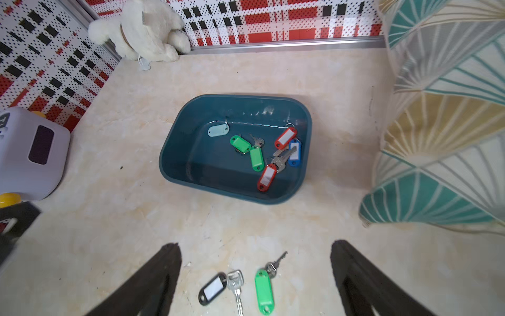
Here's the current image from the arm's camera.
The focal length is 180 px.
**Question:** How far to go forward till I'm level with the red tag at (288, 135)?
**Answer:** approx. 24.7 cm

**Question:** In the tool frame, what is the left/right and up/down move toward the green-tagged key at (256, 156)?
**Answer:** right: 0.2 cm, then down: 5.9 cm

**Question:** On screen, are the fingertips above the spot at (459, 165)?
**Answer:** no

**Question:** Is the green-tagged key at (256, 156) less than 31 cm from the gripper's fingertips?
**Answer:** yes

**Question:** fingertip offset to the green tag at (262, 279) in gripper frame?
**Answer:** right: 1.0 cm, then down: 17.2 cm, then forward: 9.0 cm

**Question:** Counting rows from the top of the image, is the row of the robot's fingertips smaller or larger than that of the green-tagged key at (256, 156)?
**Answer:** larger

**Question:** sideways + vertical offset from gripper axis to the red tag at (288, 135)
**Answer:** right: 6.1 cm, then down: 2.8 cm

